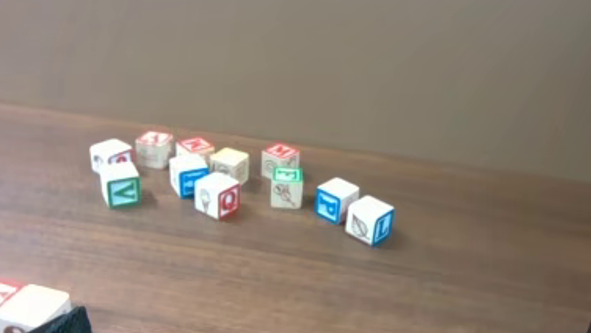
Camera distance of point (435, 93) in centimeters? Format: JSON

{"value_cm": 58.4}

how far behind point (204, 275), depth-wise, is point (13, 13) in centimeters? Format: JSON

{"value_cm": 23.6}

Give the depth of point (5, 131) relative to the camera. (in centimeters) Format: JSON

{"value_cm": 62.6}

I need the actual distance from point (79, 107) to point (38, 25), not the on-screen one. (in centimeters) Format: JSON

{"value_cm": 10.9}

